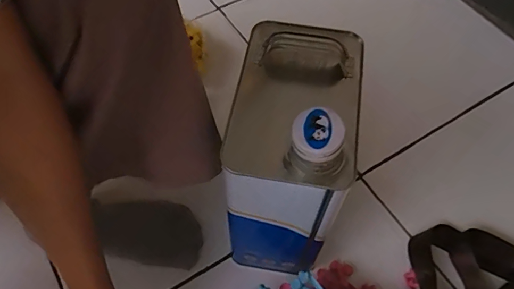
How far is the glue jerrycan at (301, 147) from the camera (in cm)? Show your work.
Edges: (308, 26), (273, 271)
Physical size ≈ 25.8 cm
Size in the image = sqrt((308 - 273)^2 + (271 - 26)^2) = 247 px
Focal length ≈ 420 px
Distance = focal length * physical size / size in the image = 420 * 25.8 / 247 = 43.9 cm
